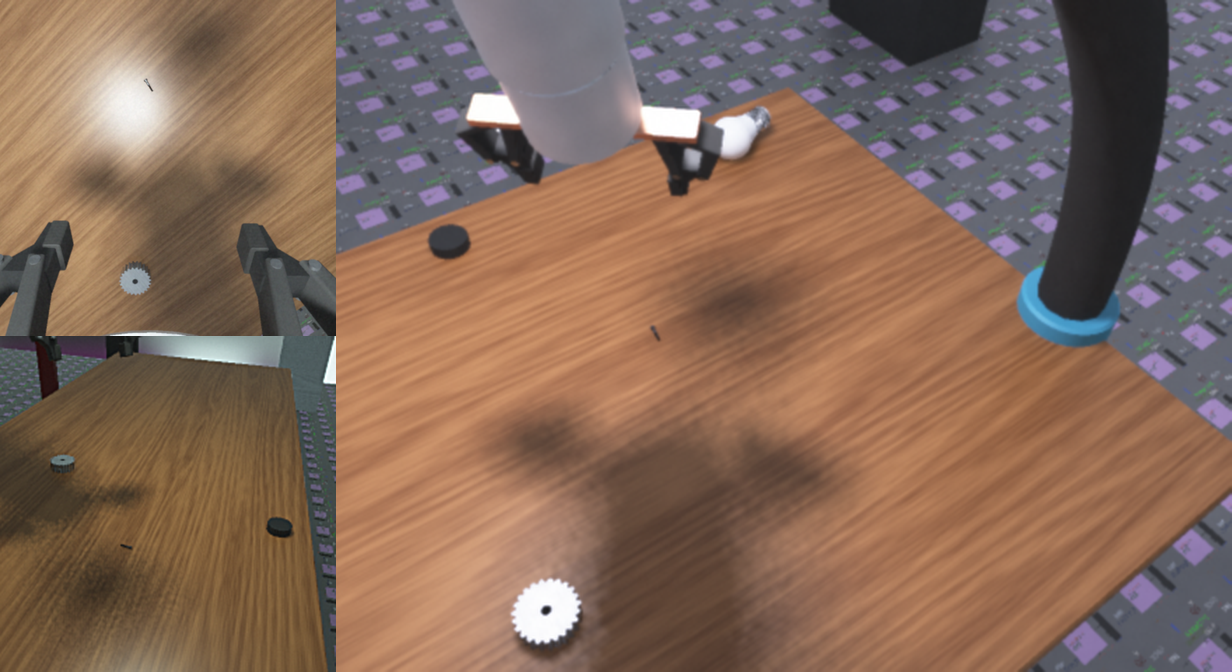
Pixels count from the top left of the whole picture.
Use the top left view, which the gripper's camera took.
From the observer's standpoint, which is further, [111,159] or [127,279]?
[127,279]

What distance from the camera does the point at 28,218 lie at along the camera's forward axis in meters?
0.375

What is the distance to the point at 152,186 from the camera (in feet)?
1.238

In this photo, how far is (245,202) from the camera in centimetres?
39.3

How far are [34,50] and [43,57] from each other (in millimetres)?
12

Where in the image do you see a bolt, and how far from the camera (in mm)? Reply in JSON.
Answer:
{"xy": [148, 85], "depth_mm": 341}

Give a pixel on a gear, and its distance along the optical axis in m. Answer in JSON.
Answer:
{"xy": [135, 278], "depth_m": 0.391}

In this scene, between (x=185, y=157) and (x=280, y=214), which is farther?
(x=280, y=214)

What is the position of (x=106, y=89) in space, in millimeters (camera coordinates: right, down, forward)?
(-75, -95, 342)

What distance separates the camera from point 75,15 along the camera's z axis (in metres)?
0.320

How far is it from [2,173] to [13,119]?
0.073m

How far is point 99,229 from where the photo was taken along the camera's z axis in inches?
15.22

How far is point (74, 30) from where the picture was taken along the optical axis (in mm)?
323

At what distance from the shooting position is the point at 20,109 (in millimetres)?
340

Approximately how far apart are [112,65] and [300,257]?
0.367 metres

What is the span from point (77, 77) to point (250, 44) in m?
0.209

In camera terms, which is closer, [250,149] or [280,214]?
[250,149]

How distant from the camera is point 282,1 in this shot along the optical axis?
1.097 feet

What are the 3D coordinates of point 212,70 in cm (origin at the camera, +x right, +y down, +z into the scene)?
(5.2, -11.7, 34.7)
